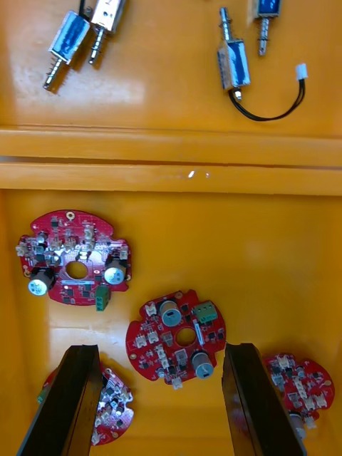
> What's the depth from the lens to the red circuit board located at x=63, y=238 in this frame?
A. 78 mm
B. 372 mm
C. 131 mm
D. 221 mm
D.
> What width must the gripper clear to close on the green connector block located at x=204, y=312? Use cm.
1.7 cm
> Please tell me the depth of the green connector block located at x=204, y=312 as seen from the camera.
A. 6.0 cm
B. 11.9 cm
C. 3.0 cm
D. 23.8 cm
D.
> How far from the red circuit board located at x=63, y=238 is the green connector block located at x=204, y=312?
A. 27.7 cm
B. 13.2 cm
B.
